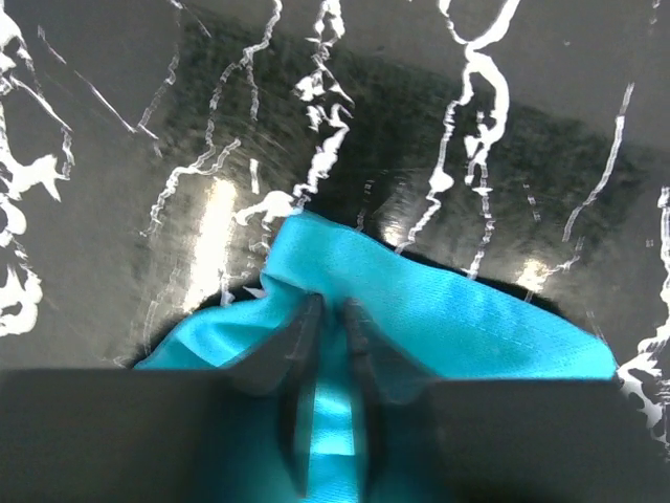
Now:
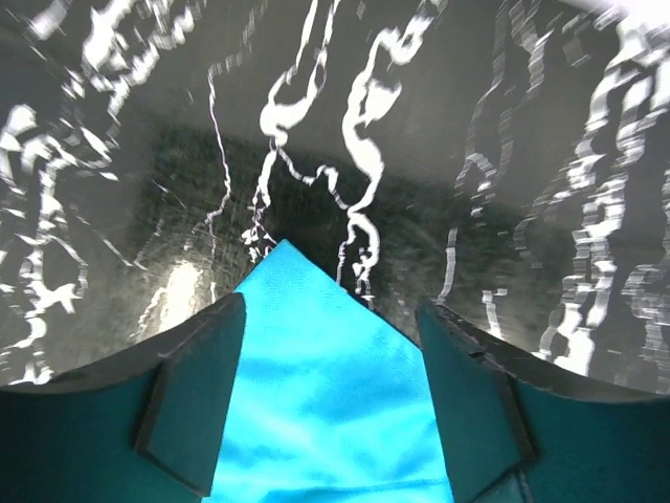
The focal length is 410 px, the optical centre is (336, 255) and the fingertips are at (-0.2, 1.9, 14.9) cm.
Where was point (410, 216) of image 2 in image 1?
[565, 61]
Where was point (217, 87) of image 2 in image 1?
out of view
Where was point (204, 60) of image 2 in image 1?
out of view
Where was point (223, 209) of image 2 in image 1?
[270, 40]
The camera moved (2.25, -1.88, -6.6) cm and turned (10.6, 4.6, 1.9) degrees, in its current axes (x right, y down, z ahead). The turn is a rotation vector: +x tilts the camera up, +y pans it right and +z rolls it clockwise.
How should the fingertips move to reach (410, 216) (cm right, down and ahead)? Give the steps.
In image 1: (565, 61)
Lens distortion: small
Corrected for the turn = (565, 61) rotated by (-10.6, -4.6, -1.9) degrees = (506, 147)
Parallax in x = 506 - 410 = 96 px
Pixels from centre = 506 - 336 = 170 px
Depth = (focal length * move right - pixels from centre * move ahead) / parallax = (410 * 2.25 - 170 * (-6.6)) / 96 = (922.5 - (-1122)) / 96 = 2044.5 / 96 = 21.3 cm
Right of the camera = (x - centre x) * depth / focal length = (410 - 336) * 21.3 / 410 = 3.8 cm
Down from the camera = (y - centre y) * depth / focal length = (216 - 255) * 21.3 / 410 = -2.0 cm
Offset = (right, down, depth) - fingertips = (3.8, -2.0, 21.3) - (-0.2, 1.9, 14.9) = (4.0, -3.9, 6.4) cm
Is that point where the fingertips would close? no
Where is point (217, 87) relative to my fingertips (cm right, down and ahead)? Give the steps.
In image 1: out of view, so can't triangulate
Depth by eye ≈ 19.3 cm
Right of the camera = (x - centre x) * depth / focal length = (217 - 336) * 19.3 / 410 = -5.6 cm
Down from the camera = (y - centre y) * depth / focal length = (87 - 255) * 19.3 / 410 = -7.9 cm
Offset = (right, down, depth) - fingertips = (-5.6, -7.9, 19.3) - (-0.2, 1.9, 14.9) = (-5.4, -9.8, 4.4) cm
Is that point where the fingertips would close? no
